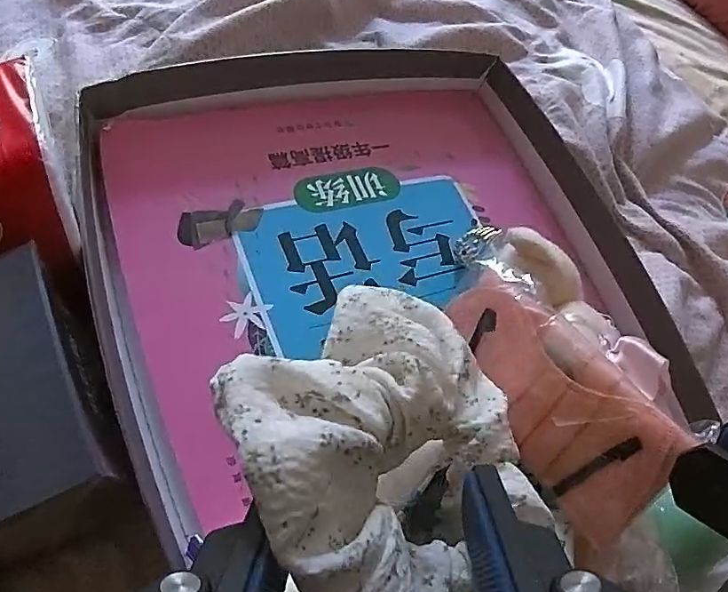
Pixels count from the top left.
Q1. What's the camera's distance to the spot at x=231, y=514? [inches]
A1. 6.6

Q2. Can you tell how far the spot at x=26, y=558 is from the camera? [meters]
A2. 0.140

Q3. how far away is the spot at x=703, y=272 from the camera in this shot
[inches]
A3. 11.1

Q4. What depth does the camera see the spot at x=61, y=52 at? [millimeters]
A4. 256

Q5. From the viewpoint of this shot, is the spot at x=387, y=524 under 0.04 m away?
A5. No

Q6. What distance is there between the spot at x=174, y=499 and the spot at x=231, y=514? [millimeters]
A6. 20

